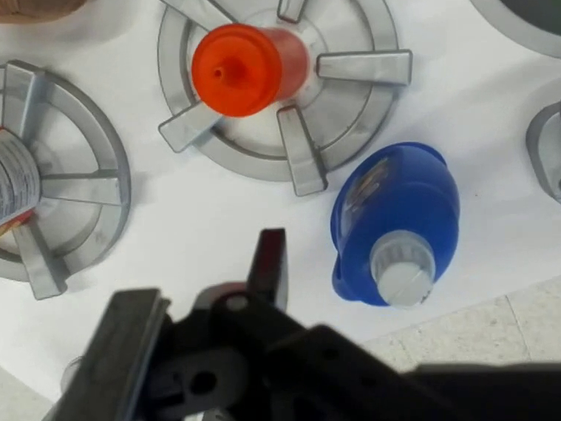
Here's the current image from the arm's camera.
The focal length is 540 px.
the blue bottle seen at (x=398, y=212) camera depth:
214 millimetres
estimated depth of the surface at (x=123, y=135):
323 millimetres
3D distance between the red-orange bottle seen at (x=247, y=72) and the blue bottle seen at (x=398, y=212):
80 millimetres
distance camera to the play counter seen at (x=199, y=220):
330 millimetres
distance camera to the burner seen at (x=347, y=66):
273 millimetres
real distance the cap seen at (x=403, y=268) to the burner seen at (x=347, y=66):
129 millimetres
